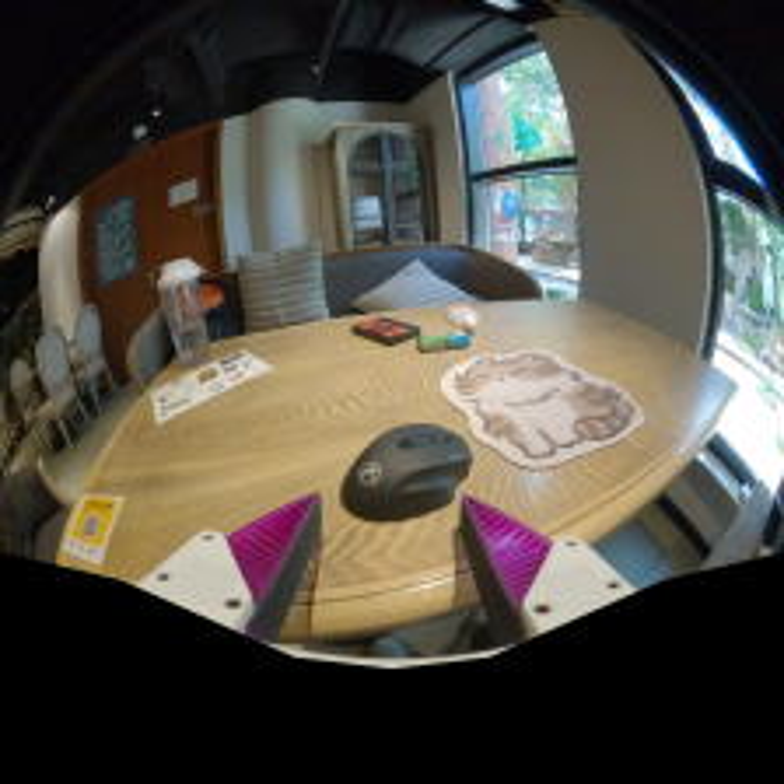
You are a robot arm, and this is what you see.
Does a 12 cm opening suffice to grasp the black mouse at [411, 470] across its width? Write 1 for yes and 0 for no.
1
